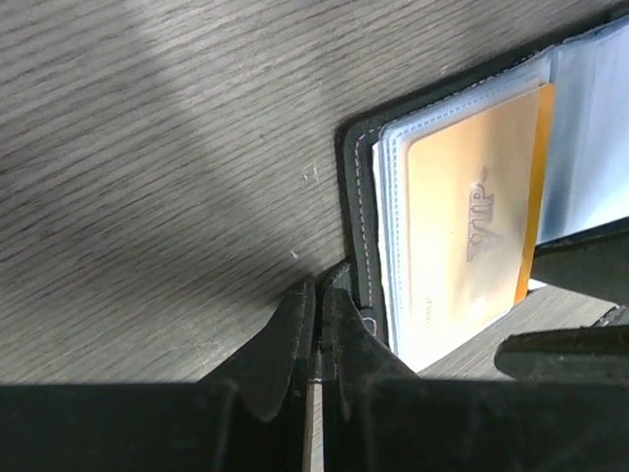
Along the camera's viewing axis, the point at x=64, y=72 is 3.5 inches out.
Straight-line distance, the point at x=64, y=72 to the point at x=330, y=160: 2.5 inches.
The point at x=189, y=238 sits 4.8 inches from the camera.
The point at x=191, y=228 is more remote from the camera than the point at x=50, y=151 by 1.0 inches.
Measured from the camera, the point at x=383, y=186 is 5.4 inches away.
